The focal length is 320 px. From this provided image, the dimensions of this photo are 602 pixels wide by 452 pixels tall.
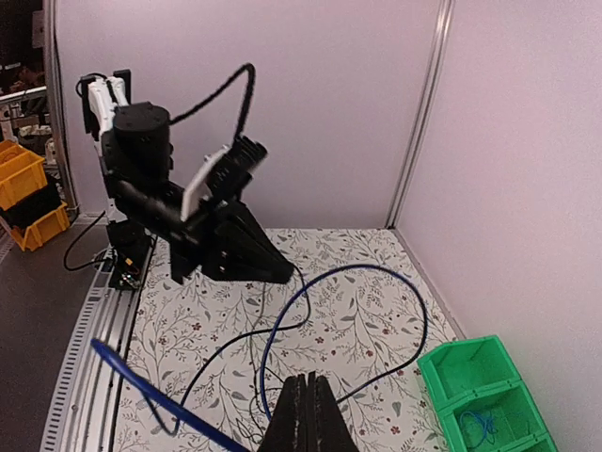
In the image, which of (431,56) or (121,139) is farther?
(431,56)

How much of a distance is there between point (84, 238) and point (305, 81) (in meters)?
0.739

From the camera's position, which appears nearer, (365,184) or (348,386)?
(348,386)

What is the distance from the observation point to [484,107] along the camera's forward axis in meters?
0.616

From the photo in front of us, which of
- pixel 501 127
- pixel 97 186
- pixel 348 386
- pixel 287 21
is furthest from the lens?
pixel 97 186

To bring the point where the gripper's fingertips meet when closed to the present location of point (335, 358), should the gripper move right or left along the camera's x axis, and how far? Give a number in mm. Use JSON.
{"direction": "right", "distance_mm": 63}

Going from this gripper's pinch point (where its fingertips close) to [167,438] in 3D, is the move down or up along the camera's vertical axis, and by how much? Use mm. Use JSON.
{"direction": "down", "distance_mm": 287}

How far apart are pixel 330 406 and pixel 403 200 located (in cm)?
98.4

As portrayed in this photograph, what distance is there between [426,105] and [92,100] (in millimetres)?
821

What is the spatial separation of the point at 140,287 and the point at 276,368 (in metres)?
0.358

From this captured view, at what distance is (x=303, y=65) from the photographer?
2.431 feet

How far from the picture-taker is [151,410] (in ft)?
1.411

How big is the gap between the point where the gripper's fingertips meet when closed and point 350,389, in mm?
510

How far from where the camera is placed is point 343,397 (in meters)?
0.508

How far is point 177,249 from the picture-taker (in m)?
0.266

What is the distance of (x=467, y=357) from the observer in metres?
0.578

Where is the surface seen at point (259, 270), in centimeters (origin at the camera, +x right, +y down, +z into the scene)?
(-4.0, 4.3, 29.5)

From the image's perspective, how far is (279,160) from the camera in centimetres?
88.2

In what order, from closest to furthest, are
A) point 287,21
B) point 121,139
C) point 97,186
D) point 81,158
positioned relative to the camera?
point 121,139, point 287,21, point 81,158, point 97,186

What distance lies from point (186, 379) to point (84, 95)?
1.704ft

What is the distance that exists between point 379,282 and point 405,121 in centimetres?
46.9

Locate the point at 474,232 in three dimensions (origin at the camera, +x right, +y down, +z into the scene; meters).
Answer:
(0.398, 0.019, 0.671)

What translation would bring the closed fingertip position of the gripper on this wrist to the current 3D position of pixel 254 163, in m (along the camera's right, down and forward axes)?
(-0.038, -0.099, 0.148)

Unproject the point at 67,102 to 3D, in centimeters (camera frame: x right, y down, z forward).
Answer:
(-62.8, -32.5, 65.5)

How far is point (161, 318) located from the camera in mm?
600

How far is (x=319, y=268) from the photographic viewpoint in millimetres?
808

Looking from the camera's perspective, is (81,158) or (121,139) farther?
(81,158)
